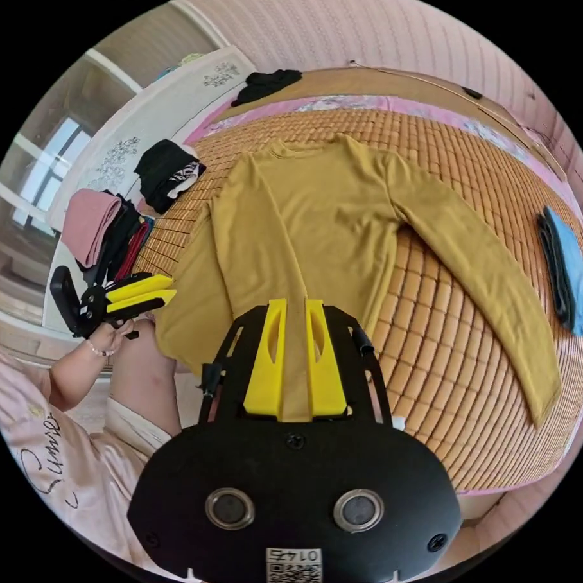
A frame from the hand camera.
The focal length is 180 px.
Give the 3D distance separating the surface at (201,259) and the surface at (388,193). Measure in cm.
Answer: 41.6
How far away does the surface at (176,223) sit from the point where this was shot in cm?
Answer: 50.1
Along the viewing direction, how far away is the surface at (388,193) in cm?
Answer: 27.4
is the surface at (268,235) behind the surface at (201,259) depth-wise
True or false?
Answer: False
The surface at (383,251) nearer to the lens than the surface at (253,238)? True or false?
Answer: True
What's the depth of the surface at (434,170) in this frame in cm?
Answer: 26.2
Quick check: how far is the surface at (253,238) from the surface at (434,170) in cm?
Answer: 42.1
